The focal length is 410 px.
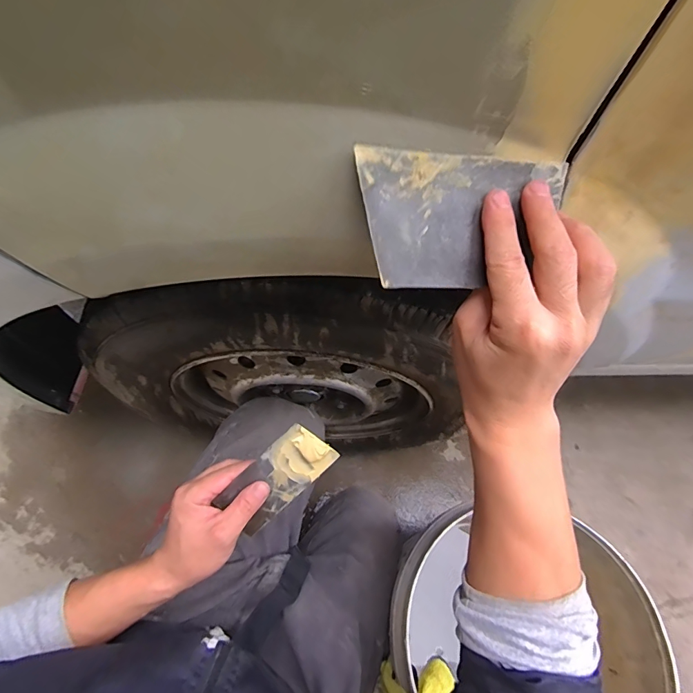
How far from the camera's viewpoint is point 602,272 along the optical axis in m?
0.22

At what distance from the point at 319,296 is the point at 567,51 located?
236 millimetres

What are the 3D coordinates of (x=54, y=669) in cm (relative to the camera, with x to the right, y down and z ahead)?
(-19.5, 21.6, 27.5)

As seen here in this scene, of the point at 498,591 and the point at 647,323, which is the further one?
the point at 647,323

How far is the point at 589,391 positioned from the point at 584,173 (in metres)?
0.98

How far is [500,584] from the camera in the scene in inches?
10.56

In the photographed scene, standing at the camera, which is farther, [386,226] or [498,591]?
[498,591]

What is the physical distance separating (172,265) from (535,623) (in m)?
0.32

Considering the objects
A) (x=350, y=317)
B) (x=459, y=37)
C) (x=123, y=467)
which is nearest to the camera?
(x=459, y=37)

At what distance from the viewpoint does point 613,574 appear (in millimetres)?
527

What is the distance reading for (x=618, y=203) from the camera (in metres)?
0.26

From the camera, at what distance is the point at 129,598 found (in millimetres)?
357

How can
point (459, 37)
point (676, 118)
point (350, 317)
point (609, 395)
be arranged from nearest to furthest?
point (459, 37) < point (676, 118) < point (350, 317) < point (609, 395)

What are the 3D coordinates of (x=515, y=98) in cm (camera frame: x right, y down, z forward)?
(8.3, -12.1, 20.1)

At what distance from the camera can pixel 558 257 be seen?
0.21m

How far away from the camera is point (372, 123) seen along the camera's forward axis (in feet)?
0.69

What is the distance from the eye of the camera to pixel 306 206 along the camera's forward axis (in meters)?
0.24

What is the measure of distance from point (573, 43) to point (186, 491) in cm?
40.2

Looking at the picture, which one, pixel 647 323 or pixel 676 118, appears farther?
pixel 647 323

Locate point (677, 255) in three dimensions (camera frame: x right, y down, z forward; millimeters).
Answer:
(251, -69, 313)

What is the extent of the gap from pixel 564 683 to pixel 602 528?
0.71 metres

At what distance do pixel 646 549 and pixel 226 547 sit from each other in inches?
34.93

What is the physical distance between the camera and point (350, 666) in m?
0.47
